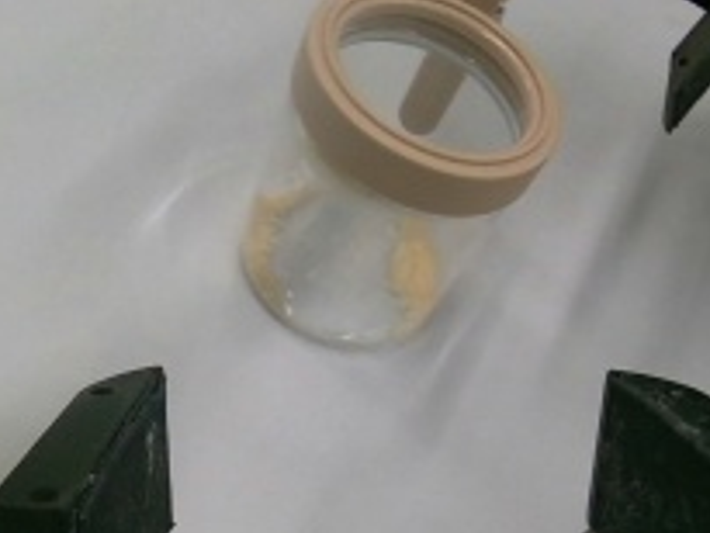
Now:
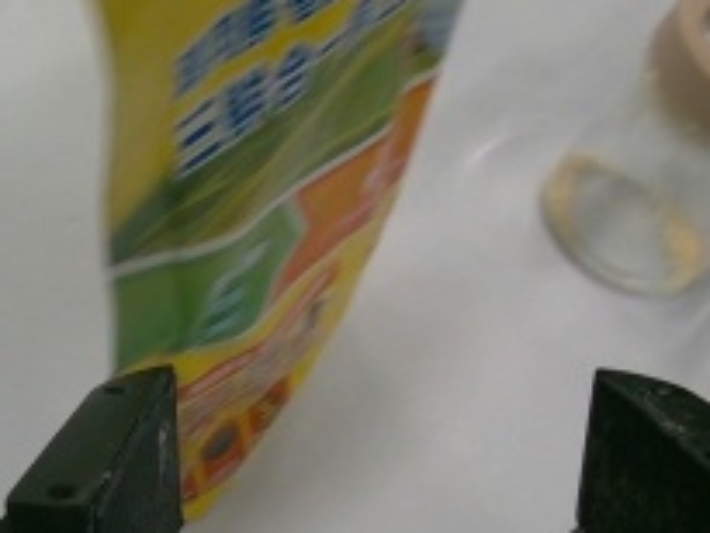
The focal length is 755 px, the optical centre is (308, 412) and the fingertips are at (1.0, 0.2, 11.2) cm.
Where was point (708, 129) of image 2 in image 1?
[369, 185]
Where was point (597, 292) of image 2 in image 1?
[317, 355]
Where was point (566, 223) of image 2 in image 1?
[268, 281]
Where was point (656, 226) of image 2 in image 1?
[384, 259]
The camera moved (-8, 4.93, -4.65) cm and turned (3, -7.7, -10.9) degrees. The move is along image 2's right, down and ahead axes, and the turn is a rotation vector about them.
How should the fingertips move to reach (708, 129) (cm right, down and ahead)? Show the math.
Match in image 1: (369, 185)
Lens distortion: small
Without the rotation = (369, 185) rotated by (-3, 7.7, 10.9) degrees = (510, 248)
Disparity in x = 510 - 708 = -198 px
Pixels from centre = 510 - 308 = 202 px
Depth = (focal length · move right - pixels from centre · move ahead) / disparity = (755 · (-8) - 202 · (-4.65)) / (-198) = (-6040 - (-939.3)) / (-198) = -5100.7 / (-198) = 25.8 cm
Right of the camera ≈ 13.8 cm
Down from the camera ≈ -9.8 cm
From the fingertips = (right, down, depth) - fingertips = (13.8, -9.8, 25.8) - (1.0, 0.2, 11.2) = (12.8, -10.0, 14.6) cm
Between the fingers? no
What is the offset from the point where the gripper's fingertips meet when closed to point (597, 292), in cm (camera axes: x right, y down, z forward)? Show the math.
Match in image 1: (317, 355)
Lens distortion: small
Without the rotation = (317, 355) rotated by (-3, 7.7, 10.9) degrees = (426, 406)
Disparity in x = 426 - 597 = -171 px
Pixels from centre = 426 - 308 = 118 px
Depth = (focal length · move right - pixels from centre · move ahead) / disparity = (755 · (-8) - 118 · (-4.65)) / (-171) = (-6040 - (-548.7)) / (-171) = -5491.3 / (-171) = 32.1 cm
Right of the camera = (x - centre x) · depth / focal length = (597 - 308) · 32.1 / 755 = 12.3 cm
Down from the camera = (y - centre y) · depth / focal length = (292 - 412) · 32.1 / 755 = -5.1 cm
From the fingertips = (right, down, depth) - fingertips = (12.3, -5.1, 32.1) - (1.0, 0.2, 11.2) = (11.3, -5.3, 20.9) cm
Between the fingers? no
